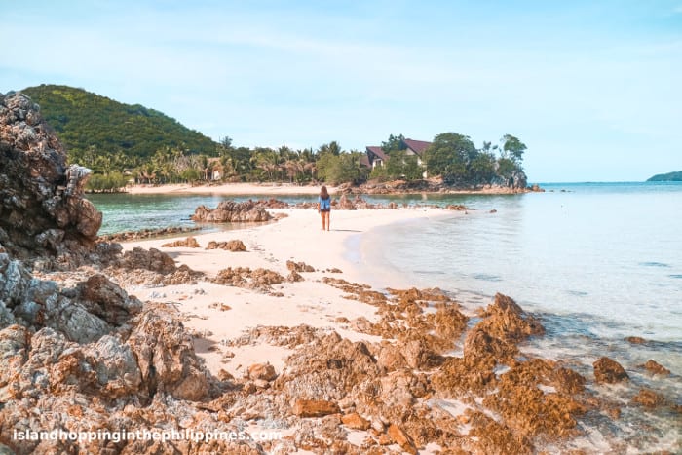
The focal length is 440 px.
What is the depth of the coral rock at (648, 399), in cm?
503.1
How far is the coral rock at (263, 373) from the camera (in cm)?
501.6
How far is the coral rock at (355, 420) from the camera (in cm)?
419.9
